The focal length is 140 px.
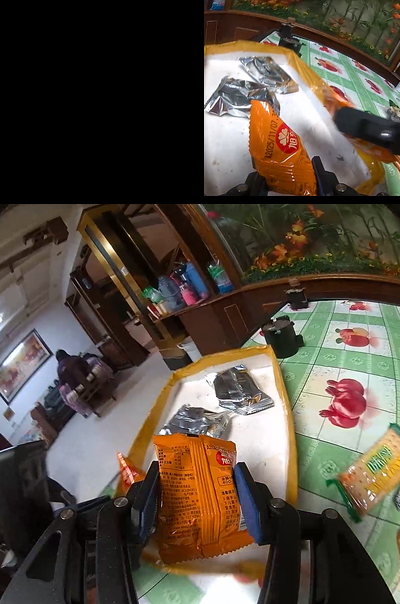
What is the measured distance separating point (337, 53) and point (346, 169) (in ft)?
2.02

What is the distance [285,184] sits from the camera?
8.2 cm

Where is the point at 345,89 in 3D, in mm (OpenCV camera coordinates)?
(116, -27, 377)

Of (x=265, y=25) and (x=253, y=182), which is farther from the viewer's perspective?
(x=265, y=25)

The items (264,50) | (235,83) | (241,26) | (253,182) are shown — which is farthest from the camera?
(241,26)

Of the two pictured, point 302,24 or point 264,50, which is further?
point 302,24

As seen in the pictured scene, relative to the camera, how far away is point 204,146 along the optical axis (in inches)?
4.70

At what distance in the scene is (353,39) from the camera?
52.29 inches

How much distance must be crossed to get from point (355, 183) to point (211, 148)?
0.597 ft

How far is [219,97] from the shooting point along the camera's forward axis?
15.2 cm

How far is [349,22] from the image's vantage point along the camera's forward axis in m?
1.25

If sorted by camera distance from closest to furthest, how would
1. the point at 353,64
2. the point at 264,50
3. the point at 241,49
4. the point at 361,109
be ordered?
the point at 241,49, the point at 264,50, the point at 361,109, the point at 353,64

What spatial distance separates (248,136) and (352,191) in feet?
0.42

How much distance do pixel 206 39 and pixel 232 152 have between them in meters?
1.44

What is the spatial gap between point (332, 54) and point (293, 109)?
486mm

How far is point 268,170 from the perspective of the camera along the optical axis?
83 mm

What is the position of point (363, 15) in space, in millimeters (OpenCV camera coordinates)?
(623, -864, 1199)

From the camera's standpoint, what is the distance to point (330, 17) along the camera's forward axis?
1.23 meters

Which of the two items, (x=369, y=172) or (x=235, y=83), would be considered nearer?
(x=369, y=172)

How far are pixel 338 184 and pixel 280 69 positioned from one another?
0.737ft

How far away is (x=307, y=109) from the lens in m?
0.24

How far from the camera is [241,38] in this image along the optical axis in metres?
1.22

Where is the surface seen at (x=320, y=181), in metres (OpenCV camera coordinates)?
(0.013, 0.053, 0.080)
